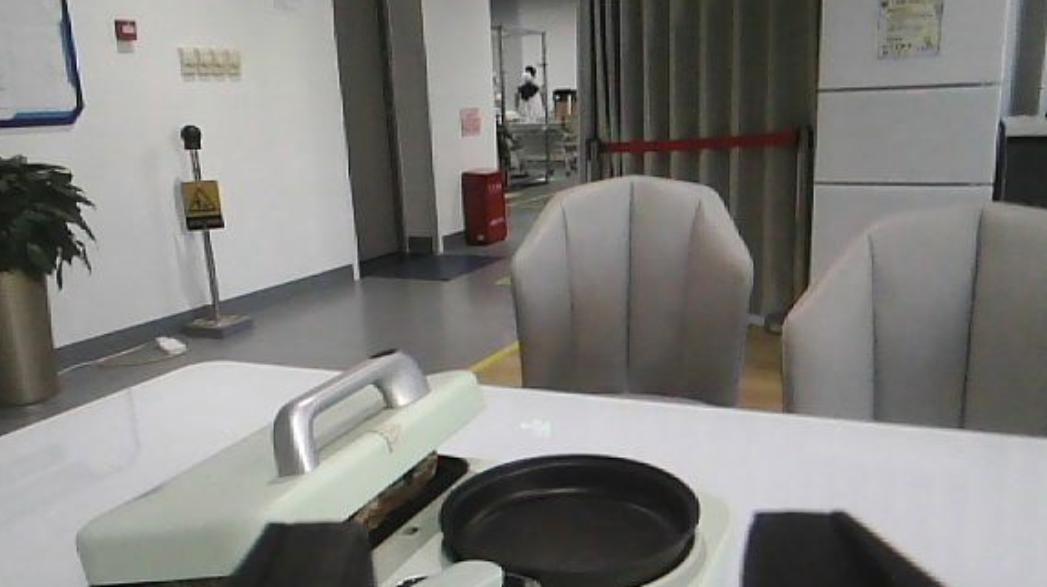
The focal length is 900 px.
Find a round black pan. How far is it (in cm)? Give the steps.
Location: (575, 525)
Edges: (442, 525), (695, 525)
Size in the image = 695 - 442 = 253 px
True size: about 15.6 cm
Distance from the camera = focal length * true size / size in the image = 900 * 15.6 / 253 = 55.5 cm
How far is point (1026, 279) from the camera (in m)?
1.238
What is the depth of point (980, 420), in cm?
127.2
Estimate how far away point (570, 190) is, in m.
1.915
